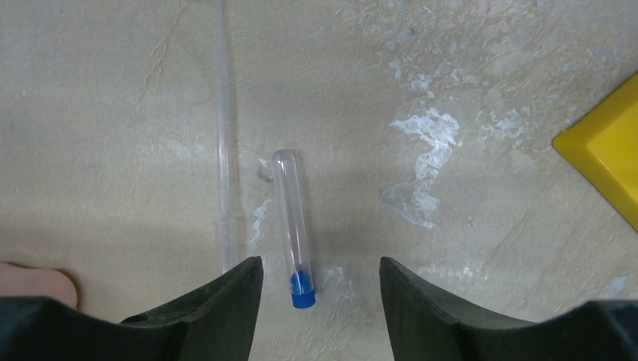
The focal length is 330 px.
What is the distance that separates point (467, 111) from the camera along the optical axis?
6.33 inches

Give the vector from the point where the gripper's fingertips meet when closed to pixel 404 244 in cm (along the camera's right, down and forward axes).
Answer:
(4.5, -0.4, 2.8)

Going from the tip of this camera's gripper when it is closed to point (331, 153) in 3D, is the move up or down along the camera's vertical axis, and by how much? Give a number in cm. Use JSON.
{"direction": "up", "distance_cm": 5.2}

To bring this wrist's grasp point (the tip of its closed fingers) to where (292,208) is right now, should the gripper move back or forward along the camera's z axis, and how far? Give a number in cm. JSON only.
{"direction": "forward", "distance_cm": 3.1}

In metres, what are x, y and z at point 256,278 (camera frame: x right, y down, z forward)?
(-0.027, 0.038, 0.132)

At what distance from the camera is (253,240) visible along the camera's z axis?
182 millimetres

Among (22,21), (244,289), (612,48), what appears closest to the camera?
(244,289)

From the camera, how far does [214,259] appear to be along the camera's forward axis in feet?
0.612

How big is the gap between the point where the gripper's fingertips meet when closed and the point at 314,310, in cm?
5.3

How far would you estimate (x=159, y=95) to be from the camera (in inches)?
6.93

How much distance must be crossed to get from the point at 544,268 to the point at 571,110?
0.264ft

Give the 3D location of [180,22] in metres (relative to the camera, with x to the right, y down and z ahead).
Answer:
(-0.075, -0.085, 0.169)

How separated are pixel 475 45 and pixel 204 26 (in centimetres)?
13.6

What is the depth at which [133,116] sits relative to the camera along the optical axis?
179 millimetres

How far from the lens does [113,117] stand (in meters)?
0.180

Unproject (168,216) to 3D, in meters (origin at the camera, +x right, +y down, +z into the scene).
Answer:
(-0.089, 0.018, 0.186)

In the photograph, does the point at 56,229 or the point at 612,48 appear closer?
the point at 612,48

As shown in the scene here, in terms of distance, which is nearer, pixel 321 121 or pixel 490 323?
pixel 490 323

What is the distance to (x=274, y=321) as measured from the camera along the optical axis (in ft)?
0.618

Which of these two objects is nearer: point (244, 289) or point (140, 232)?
point (244, 289)

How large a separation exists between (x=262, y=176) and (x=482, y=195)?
4.54 inches

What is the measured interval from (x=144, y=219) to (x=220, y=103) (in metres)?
0.081

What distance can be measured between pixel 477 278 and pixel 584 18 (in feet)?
0.442

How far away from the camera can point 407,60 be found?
16.0cm

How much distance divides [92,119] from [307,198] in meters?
0.130

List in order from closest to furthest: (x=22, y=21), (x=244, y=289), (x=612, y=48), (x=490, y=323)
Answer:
(x=490, y=323)
(x=244, y=289)
(x=612, y=48)
(x=22, y=21)

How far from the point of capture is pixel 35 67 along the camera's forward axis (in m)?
0.181
